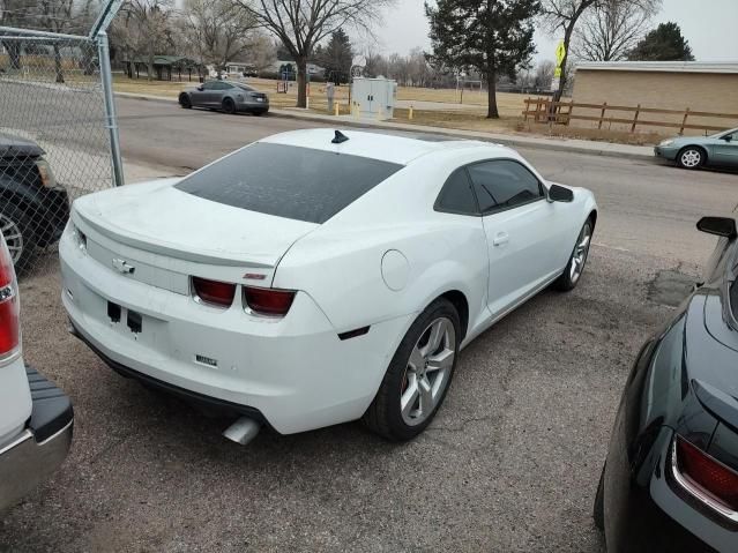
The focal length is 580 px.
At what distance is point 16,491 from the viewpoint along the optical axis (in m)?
1.79

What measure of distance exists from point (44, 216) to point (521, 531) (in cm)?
447

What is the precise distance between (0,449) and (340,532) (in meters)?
1.29

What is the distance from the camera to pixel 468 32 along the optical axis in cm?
2875

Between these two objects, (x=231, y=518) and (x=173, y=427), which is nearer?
(x=231, y=518)

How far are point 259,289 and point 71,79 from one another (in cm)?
437

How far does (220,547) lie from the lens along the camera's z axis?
225 centimetres

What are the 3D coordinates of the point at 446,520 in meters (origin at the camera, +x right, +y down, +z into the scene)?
(0.33, 1.04, 2.45)

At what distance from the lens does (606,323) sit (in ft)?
15.1

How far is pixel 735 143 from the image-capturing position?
14811 millimetres

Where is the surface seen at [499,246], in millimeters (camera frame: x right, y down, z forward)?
(793, -182, 3499)

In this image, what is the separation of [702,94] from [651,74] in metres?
2.10

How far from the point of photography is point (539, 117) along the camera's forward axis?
25071 millimetres

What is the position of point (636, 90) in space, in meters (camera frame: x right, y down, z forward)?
(11.25, -7.81, 24.18)

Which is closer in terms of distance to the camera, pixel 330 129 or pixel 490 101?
pixel 330 129

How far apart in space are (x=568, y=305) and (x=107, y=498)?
3823 millimetres

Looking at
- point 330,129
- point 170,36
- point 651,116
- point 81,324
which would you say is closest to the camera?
point 81,324

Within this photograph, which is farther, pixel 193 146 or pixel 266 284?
pixel 193 146

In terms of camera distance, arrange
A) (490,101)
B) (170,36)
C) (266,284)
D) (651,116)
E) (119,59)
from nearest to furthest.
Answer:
1. (266,284)
2. (651,116)
3. (490,101)
4. (119,59)
5. (170,36)

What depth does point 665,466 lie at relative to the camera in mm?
1534

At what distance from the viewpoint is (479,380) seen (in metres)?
3.61

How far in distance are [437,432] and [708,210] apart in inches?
346

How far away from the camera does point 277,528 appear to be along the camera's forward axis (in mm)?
2360
